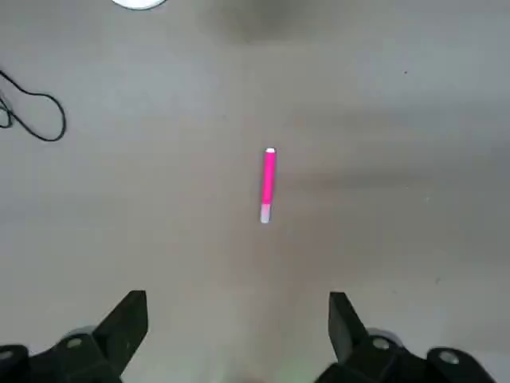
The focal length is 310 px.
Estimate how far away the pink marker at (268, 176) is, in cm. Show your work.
Actual size ≈ 13.4 cm
Edge pixels: (265, 223), (270, 148)
Apparent size = √((270 - 265)² + (223 - 148)²) = 75 px
Depth = focal length · actual size / apparent size = 310 · 13.4 / 75 = 55.4 cm
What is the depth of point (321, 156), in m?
0.530
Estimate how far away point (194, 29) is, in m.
0.474
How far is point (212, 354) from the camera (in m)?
0.657
